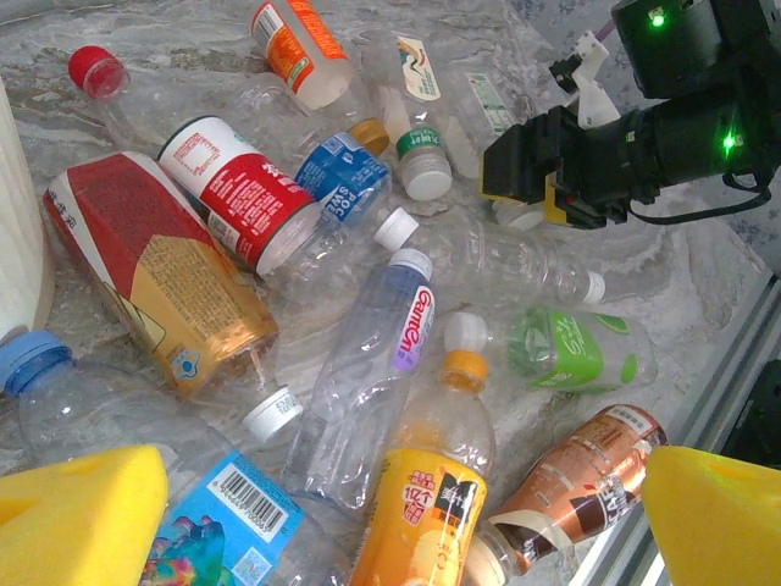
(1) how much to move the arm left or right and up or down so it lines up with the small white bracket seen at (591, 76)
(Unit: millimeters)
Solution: 146 mm right and 65 mm up
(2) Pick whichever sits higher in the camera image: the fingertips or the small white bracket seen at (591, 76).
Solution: the small white bracket seen at (591, 76)
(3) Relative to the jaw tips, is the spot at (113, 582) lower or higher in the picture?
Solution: lower
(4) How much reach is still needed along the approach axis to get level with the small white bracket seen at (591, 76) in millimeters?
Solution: around 338 mm
